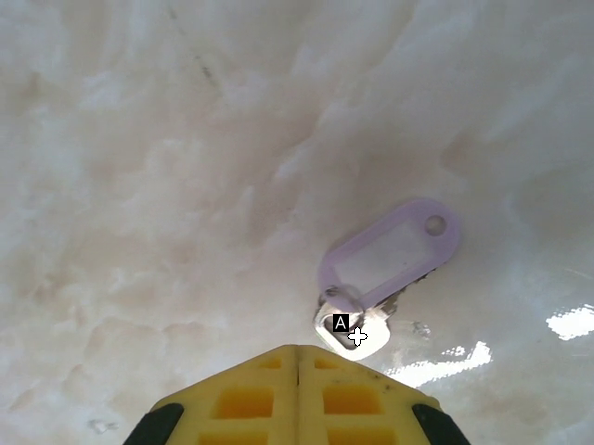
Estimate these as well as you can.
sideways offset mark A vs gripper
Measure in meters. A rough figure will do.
Roughly 0.02 metres right.

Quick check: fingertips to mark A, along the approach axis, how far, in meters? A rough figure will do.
0.03 metres from the fingertips.

